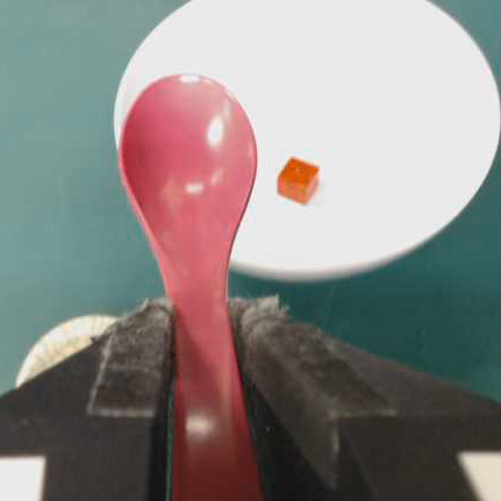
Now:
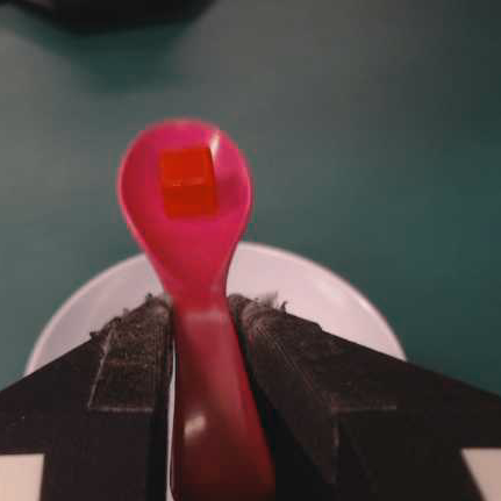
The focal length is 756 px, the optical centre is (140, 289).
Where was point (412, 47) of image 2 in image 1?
out of view
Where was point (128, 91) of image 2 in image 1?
out of view
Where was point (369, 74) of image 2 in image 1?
out of view
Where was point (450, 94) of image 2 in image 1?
out of view
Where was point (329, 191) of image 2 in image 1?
out of view
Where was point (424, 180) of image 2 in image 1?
out of view
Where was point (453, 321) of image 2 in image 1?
out of view
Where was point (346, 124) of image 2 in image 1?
out of view
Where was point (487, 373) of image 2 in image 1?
out of view
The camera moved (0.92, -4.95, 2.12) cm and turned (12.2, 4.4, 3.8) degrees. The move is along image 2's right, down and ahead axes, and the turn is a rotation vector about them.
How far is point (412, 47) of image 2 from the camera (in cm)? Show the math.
Same point in image 1: out of view, so can't triangulate
Depth ≈ 55.3 cm
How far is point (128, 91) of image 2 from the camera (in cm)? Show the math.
Same point in image 1: out of view, so can't triangulate
Depth ≈ 54.5 cm
